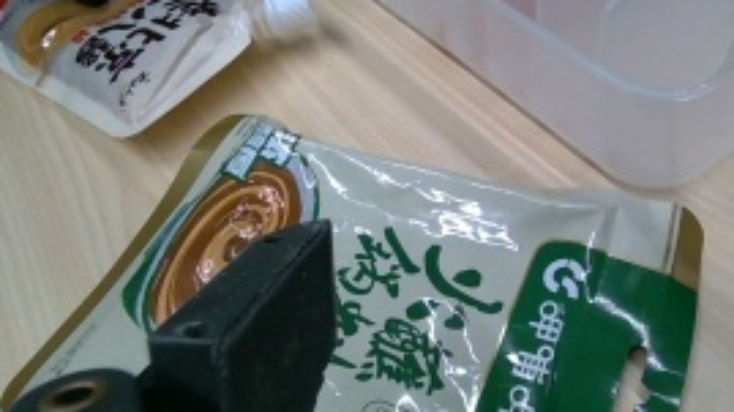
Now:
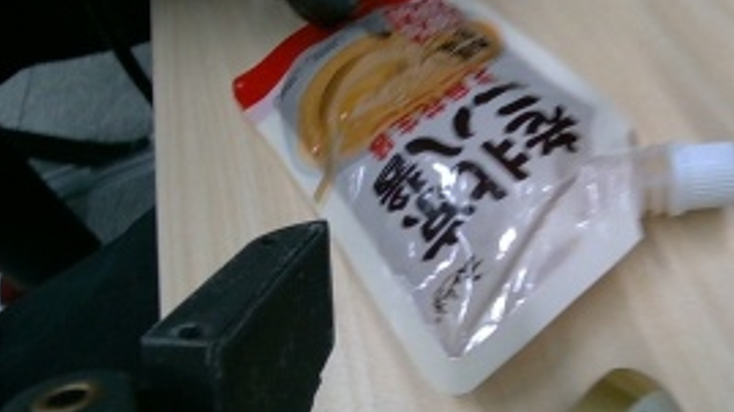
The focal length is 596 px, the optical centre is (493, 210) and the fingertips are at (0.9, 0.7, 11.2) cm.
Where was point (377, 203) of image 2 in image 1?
[78, 66]
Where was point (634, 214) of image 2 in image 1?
[247, 32]
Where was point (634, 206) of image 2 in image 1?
[247, 29]
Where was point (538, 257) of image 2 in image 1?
[189, 64]
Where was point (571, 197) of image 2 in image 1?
[209, 33]
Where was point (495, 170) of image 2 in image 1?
[158, 28]
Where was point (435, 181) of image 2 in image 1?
[117, 42]
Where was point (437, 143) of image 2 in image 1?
[120, 25]
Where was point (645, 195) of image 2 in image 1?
[253, 22]
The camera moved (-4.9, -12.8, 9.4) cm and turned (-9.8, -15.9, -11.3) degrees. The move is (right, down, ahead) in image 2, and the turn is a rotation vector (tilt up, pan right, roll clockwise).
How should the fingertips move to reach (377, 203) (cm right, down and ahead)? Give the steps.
Match in image 1: (78, 66)
Lens distortion: small
Corrected for the turn = (78, 66) rotated by (9.8, 15.9, 11.3) degrees = (312, -80)
Shift in y = -80 - 203 = -283 px
Pixels from centre = -80 - 210 = -290 px
Depth = (focal length * move down - pixels from centre * move ahead) / shift = (596 * (-12.8) - (-290) * 9.4) / (-283) = (-7628.8 - (-2726)) / (-283) = -4902.8 / (-283) = 17.3 cm
Right of the camera = (x - centre x) * depth / focal length = (377 - 493) * 17.3 / 596 = -3.4 cm
Down from the camera = (y - centre y) * depth / focal length = (203 - 210) * 17.3 / 596 = -0.2 cm
Offset = (right, down, depth) - fingertips = (-3.4, -0.2, 17.3) - (0.9, 0.7, 11.2) = (-4.3, -0.9, 6.1) cm
Between the fingers? no
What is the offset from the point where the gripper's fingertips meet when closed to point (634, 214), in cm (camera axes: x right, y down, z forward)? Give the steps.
Match in image 1: (247, 32)
Lens distortion: small
Corrected for the turn = (247, 32) rotated by (9.8, 15.9, 11.3) degrees = (462, -100)
Shift in y = -100 - 214 = -314 px
Pixels from centre = -100 - 210 = -310 px
Depth = (focal length * move down - pixels from centre * move ahead) / shift = (596 * (-12.8) - (-310) * 9.4) / (-314) = (-7628.8 - (-2914)) / (-314) = -4714.8 / (-314) = 15.0 cm
Right of the camera = (x - centre x) * depth / focal length = (634 - 493) * 15.0 / 596 = 3.5 cm
Down from the camera = (y - centre y) * depth / focal length = (214 - 210) * 15.0 / 596 = 0.1 cm
Offset = (right, down, depth) - fingertips = (3.5, 0.1, 15.0) - (0.9, 0.7, 11.2) = (2.6, -0.6, 3.8) cm
Between the fingers? no
